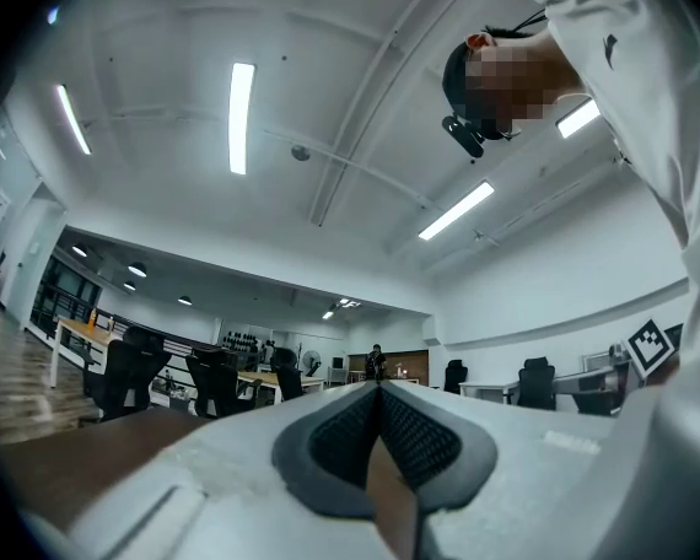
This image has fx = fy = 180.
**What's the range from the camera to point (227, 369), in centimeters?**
126 cm

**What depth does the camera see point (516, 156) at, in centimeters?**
136 cm

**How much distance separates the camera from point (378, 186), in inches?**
99 in

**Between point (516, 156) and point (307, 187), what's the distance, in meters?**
2.85 m

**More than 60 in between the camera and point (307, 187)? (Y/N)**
Y

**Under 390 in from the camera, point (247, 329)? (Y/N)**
Y

